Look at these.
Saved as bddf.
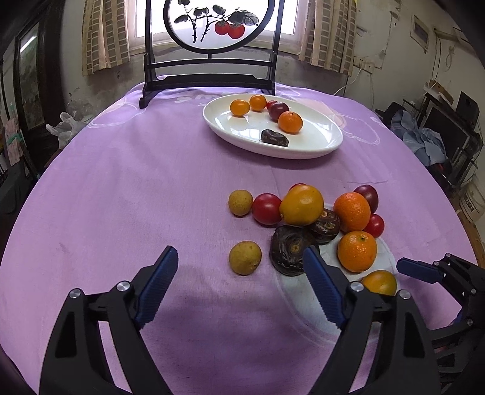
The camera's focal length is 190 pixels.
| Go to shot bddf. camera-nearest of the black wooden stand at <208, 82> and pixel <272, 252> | pixel <272, 252> |
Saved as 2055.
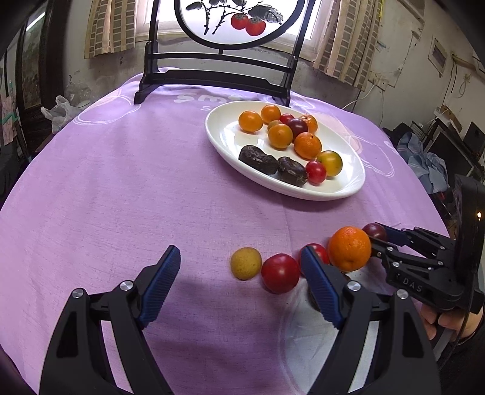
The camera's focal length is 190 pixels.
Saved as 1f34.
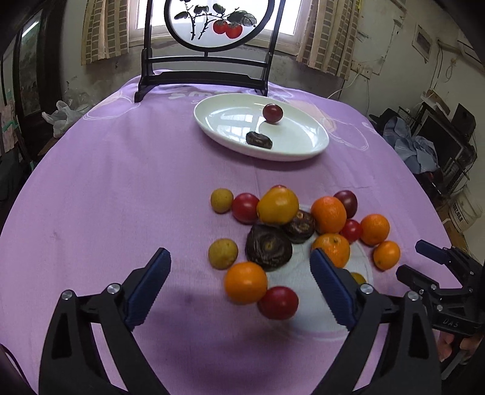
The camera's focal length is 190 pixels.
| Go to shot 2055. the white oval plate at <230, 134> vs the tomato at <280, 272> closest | the tomato |
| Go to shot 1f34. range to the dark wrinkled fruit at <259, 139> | 26cm |
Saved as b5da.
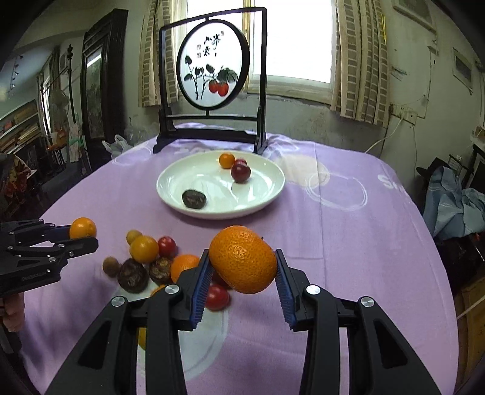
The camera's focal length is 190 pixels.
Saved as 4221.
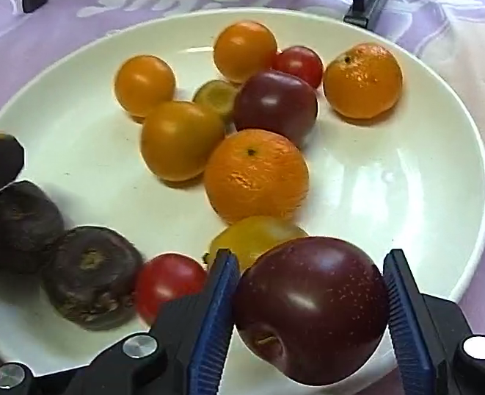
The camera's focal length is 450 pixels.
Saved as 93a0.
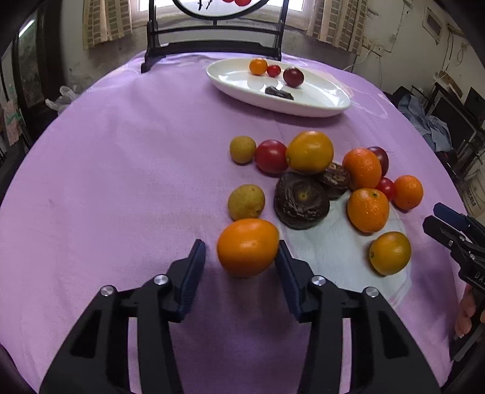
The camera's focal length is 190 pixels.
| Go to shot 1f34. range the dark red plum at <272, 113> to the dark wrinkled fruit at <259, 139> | 12cm |
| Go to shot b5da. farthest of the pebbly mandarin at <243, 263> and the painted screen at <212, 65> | the painted screen |
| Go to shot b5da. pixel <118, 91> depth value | 112cm |
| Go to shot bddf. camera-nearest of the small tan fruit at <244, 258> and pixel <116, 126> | the small tan fruit at <244, 258> |
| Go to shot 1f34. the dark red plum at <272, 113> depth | 34cm |
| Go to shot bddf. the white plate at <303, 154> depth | 23cm |
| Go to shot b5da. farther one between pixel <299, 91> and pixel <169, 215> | pixel <299, 91> |
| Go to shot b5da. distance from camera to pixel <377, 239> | 26cm |
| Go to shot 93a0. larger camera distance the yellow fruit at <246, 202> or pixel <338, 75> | pixel <338, 75> |
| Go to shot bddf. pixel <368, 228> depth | 18cm |
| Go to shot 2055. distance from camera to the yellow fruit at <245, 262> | 14cm |
